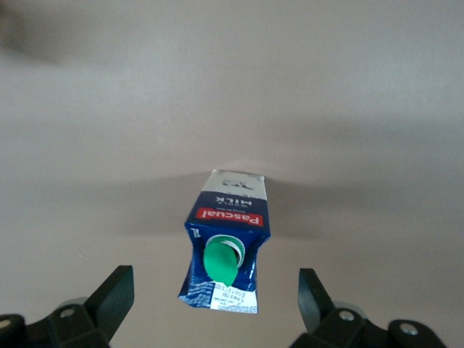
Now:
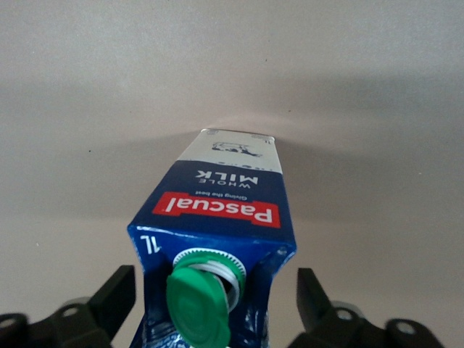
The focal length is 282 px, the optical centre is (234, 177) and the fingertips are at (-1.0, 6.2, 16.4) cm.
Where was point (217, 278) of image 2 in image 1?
[230, 247]
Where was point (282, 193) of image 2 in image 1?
[265, 210]
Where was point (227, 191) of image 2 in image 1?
[234, 208]
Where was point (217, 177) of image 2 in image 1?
[227, 201]
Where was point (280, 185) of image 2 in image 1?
[265, 206]
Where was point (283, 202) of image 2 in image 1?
[265, 214]
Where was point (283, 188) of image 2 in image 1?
[266, 208]
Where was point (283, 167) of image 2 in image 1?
[269, 197]
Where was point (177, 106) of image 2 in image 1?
[196, 153]
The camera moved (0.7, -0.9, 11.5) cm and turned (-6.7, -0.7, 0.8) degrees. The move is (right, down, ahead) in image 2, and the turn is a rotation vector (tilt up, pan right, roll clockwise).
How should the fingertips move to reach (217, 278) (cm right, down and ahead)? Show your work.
Match in image 1: (230, 247)
Lens distortion: small
Corrected for the turn = (230, 247) rotated by (6.7, 0.7, -0.8) degrees = (234, 213)
Disparity in y = 213 − 278 = -65 px
Pixels from centre = 213 − 177 = 36 px
Depth = (focal length × move down − pixels from centre × move ahead) / disparity = (282 × (-0.9) − 36 × 11.5) / (-65) = (-253.8 − 414) / (-65) = -667.8 / (-65) = 10.3 cm
Right of the camera = (x − centre x) × depth / focal length = (217 − 234) × 10.3 / 282 = -0.6 cm
Down from the camera = (y − centre y) × depth / focal length = (278 − 177) × 10.3 / 282 = 3.7 cm
Offset = (right, down, depth) − fingertips = (-0.6, 3.7, 10.3) − (-1.0, 6.2, 16.4) = (0.4, -2.5, -6.1) cm
Between the fingers? no
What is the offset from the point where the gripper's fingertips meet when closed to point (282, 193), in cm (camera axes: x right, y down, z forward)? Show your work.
Match in image 1: (265, 210)
Lens distortion: small, but the parallax is too slight for a reliable depth
Depth ≈ 16.2 cm
Right of the camera = (x − centre x) × depth / focal length = (282 − 234) × 16.2 / 282 = 2.8 cm
Down from the camera = (y − centre y) × depth / focal length = (193 − 177) × 16.2 / 282 = 0.9 cm
Offset = (right, down, depth) − fingertips = (2.8, 0.9, 16.2) − (-1.0, 6.2, 16.4) = (3.8, -5.3, -0.2) cm
Between the fingers? no
